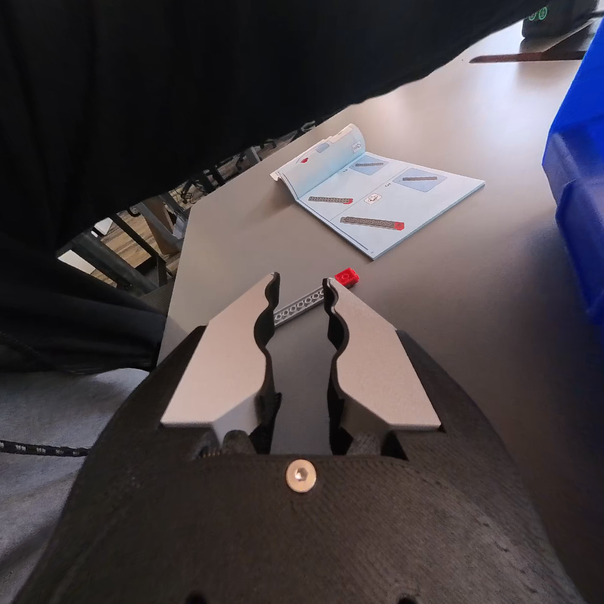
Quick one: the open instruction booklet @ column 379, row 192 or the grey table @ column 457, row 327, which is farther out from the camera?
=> open instruction booklet
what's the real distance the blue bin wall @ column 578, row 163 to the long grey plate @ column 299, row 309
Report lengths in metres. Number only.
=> 0.201
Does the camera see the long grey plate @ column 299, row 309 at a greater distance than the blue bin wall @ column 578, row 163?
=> yes
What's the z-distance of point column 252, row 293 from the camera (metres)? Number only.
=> 0.116
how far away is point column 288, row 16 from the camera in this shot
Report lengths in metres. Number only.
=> 0.108
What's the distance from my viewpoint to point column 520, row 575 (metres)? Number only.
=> 0.040
